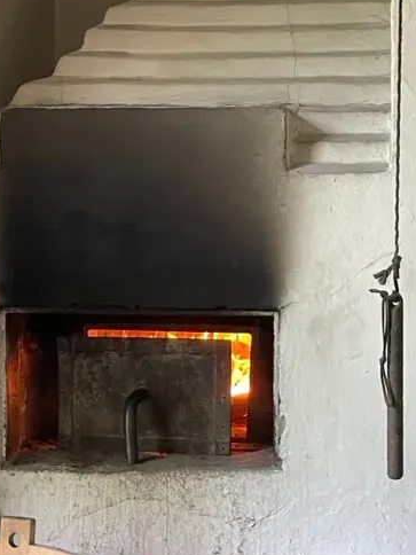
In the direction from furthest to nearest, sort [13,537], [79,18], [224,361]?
[79,18] → [224,361] → [13,537]

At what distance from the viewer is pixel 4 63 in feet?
8.78

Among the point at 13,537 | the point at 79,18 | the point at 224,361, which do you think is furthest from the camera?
the point at 79,18

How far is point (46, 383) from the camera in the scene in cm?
259

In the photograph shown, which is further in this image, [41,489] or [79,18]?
[79,18]

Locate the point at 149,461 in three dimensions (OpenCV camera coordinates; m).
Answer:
(-0.14, 0.43, 2.36)

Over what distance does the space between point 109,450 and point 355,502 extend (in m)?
0.61

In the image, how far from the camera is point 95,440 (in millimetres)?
2422

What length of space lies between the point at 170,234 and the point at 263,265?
0.72 feet

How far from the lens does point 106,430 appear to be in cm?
242

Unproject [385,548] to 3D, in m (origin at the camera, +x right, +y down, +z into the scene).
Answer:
(0.39, 0.59, 2.18)

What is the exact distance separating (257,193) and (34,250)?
0.52m

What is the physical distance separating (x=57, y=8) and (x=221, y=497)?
1.63 metres

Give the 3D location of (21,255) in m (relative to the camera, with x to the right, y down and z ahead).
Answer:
(-0.43, -0.05, 2.31)

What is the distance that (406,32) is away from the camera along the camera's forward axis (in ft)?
7.00

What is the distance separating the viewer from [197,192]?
2.24m

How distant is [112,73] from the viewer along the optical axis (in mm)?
2286

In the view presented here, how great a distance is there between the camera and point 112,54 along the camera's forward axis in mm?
2297

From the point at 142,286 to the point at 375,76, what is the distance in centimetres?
70

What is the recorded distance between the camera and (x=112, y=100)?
7.45 feet

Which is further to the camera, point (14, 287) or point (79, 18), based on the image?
point (79, 18)

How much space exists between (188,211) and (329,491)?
69cm

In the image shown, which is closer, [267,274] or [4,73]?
[267,274]
